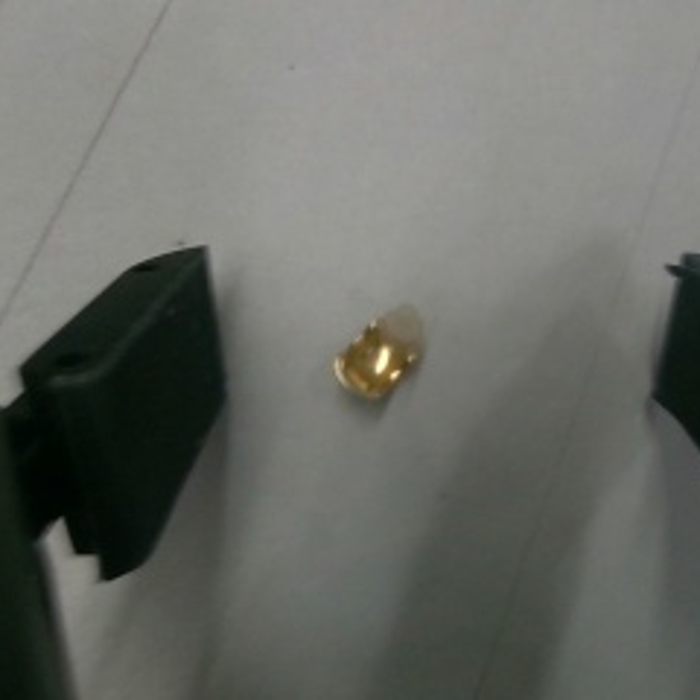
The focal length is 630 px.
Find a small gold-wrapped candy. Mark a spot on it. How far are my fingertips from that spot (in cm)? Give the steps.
Where the fingertips would meet: pixel (457, 386), depth ≈ 11.2 cm
Small gold-wrapped candy: pixel (374, 354), depth ≈ 9.8 cm
Ahead = object depth - fingertip depth = 9.8 - 11.2 = -1.4 cm
Right of the fingertips ≈ -1.4 cm
Down from the fingertips ≈ -0.6 cm
Straight-line distance = sqrt(ahead^2 + right^2 + down^2) = sqrt((-1.4)^2 + (-1.4)^2 + (-0.6)^2) = 2.1 cm
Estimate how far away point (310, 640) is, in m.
0.096
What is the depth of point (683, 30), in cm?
11.3
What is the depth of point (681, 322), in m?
0.090
